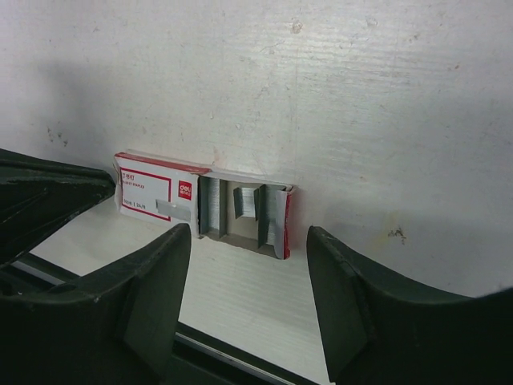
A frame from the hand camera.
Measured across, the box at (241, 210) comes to 41 mm.
